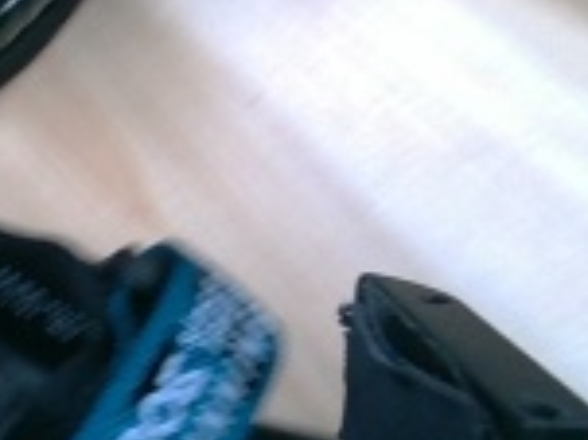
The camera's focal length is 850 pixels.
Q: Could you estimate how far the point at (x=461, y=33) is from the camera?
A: ~21.7 centimetres
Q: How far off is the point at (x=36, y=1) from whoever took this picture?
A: ~20.6 centimetres
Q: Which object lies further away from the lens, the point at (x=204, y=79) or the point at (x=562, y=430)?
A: the point at (x=204, y=79)
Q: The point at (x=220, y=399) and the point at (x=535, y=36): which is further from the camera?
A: the point at (x=535, y=36)
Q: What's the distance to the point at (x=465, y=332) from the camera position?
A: ~9.1 centimetres
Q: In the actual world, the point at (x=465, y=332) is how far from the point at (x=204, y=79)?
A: ~13.6 centimetres
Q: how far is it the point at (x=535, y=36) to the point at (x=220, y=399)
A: ~12.7 centimetres
